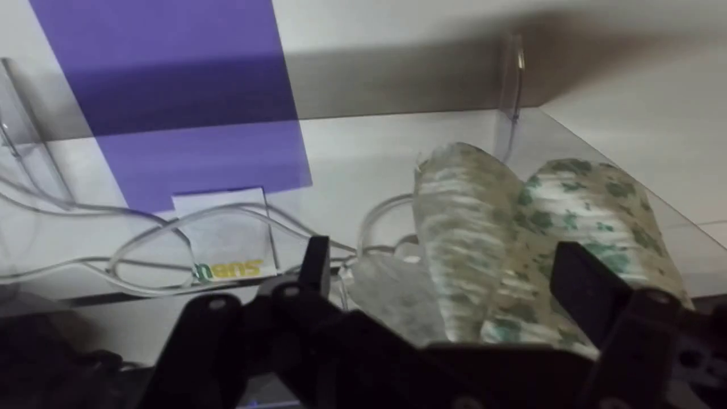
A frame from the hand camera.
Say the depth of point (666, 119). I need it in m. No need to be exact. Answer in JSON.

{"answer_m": 0.62}

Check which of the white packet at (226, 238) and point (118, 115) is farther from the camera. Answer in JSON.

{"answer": "white packet at (226, 238)"}

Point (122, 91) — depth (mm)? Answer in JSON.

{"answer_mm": 512}

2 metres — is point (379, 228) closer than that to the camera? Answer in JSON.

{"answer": true}

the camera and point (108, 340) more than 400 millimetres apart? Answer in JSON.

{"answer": true}

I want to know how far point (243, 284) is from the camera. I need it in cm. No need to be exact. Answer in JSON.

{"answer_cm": 67}

